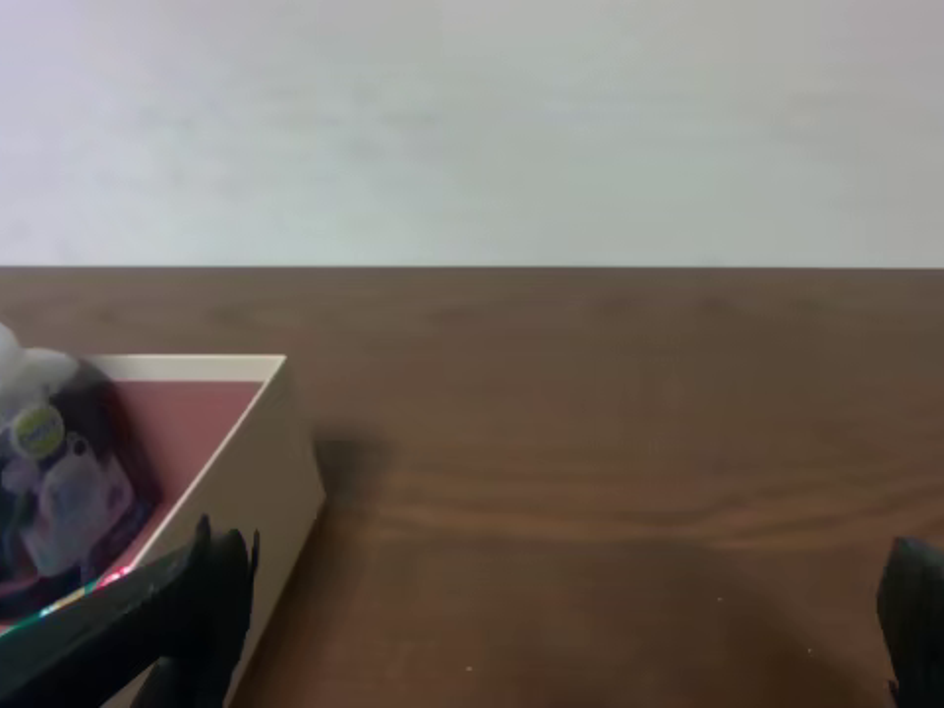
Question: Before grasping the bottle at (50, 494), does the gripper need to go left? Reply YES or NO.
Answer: YES.

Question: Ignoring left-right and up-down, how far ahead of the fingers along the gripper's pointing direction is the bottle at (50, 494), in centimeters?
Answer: 15.2

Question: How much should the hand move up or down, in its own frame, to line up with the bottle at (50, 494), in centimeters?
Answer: 10.1 down

